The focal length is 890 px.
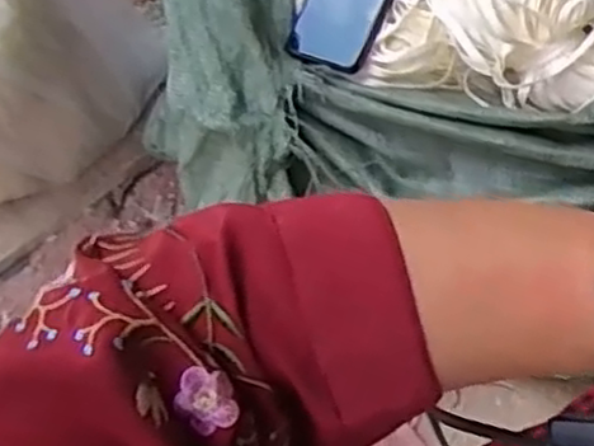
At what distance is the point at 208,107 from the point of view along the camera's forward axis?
28.94 inches

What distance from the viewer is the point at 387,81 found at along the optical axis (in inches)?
27.82

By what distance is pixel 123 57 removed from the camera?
95.9cm

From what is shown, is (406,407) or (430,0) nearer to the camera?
(406,407)

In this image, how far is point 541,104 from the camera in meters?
0.67

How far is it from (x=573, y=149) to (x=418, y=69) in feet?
0.45

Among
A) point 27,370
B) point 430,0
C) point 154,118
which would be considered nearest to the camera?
point 27,370

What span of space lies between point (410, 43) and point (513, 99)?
0.09 m

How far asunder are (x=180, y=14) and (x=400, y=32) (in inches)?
7.25

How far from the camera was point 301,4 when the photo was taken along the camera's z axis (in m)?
0.74

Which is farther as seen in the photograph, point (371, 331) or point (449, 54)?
point (449, 54)

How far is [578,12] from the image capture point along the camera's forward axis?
0.62 meters

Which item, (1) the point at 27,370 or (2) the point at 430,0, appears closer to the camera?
(1) the point at 27,370

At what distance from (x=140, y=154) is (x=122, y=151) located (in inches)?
0.81

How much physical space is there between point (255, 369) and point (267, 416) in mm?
16

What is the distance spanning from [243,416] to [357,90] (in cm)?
47.5

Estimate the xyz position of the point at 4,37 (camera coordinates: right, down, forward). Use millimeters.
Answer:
(-247, -160, 814)

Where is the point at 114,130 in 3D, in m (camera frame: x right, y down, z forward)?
(-0.183, -0.095, 0.957)

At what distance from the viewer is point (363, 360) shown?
25.9cm

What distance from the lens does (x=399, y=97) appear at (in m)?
0.70

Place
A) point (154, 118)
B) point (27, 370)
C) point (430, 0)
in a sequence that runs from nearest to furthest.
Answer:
1. point (27, 370)
2. point (430, 0)
3. point (154, 118)

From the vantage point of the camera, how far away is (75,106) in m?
0.94

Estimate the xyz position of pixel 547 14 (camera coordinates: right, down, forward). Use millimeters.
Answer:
(184, -153, 635)
